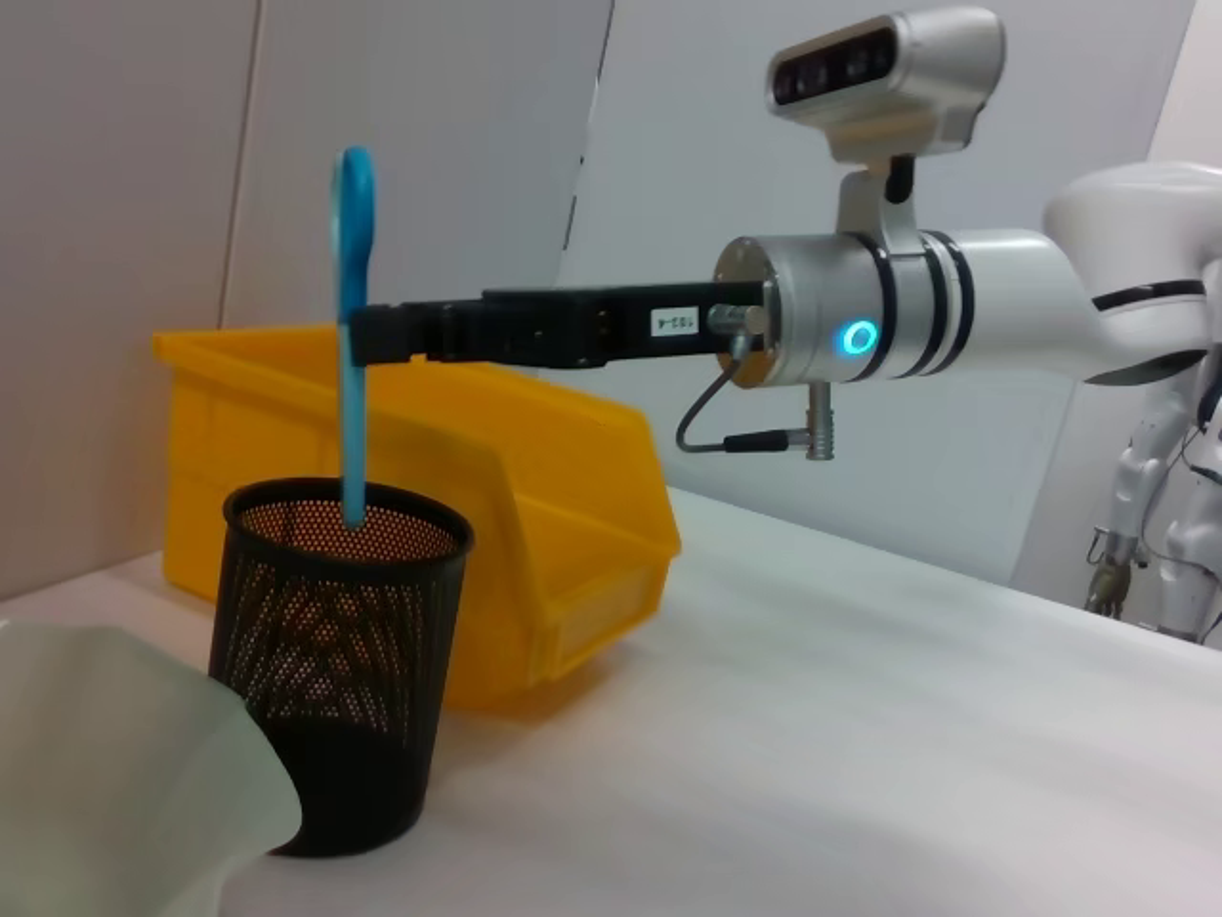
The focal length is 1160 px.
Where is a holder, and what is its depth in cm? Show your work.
Position in the image: (342, 671)
Endpoints: (316, 857), (348, 526)
Size in the image = sqrt((348 - 316)^2 + (857 - 526)^2) = 333 px
Actual size: about 11.4 cm
Distance = focal length * actual size / size in the image = 1160 * 11.4 / 333 = 39.7 cm
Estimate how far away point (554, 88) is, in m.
0.84
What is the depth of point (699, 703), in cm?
55.1
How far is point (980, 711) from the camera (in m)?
0.61
